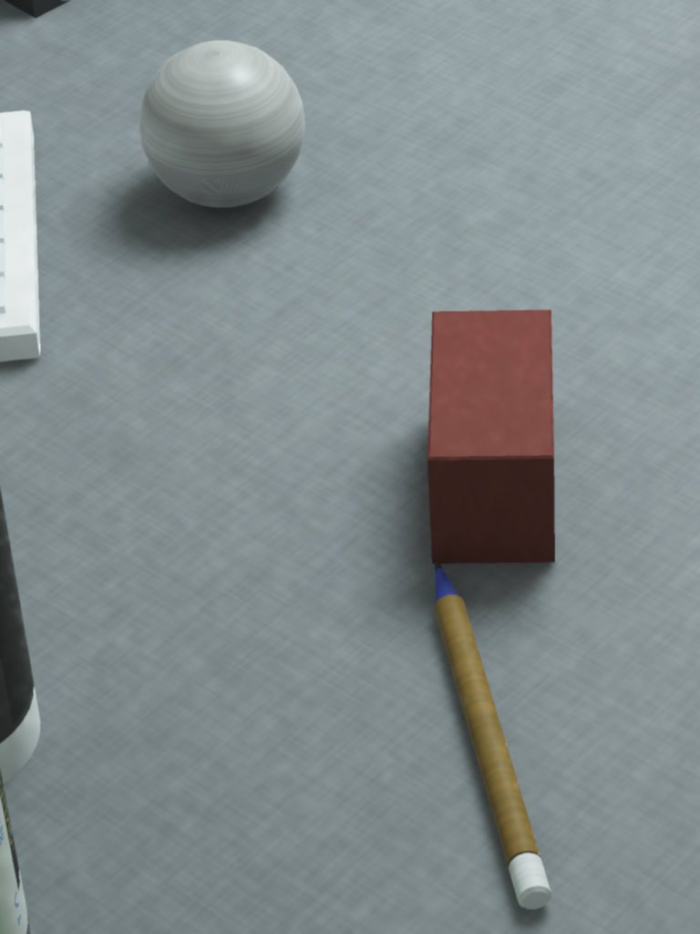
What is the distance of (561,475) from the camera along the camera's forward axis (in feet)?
2.913

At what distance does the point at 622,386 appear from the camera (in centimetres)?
91.9

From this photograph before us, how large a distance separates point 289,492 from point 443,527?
61mm

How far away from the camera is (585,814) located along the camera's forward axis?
78.1 cm

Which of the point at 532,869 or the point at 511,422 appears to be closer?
the point at 532,869

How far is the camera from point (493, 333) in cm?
87.6

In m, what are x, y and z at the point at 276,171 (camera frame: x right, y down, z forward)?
(-0.025, -0.100, 0.981)

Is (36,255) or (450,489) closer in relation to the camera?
(450,489)

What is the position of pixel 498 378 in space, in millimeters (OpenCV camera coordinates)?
(44, -26, 859)

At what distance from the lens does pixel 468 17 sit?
42.93 inches

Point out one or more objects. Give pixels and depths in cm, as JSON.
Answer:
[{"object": "block", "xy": [491, 437], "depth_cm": 83.9}, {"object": "pen", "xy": [490, 747], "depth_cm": 79.0}]

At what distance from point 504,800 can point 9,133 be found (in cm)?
36.0

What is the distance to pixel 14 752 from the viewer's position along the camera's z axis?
79.9 cm

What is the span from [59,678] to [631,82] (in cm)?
35.0

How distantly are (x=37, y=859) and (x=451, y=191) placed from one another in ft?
1.067

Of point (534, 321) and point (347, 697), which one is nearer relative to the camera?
point (347, 697)

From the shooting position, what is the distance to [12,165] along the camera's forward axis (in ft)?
3.302

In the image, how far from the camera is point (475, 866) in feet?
2.524
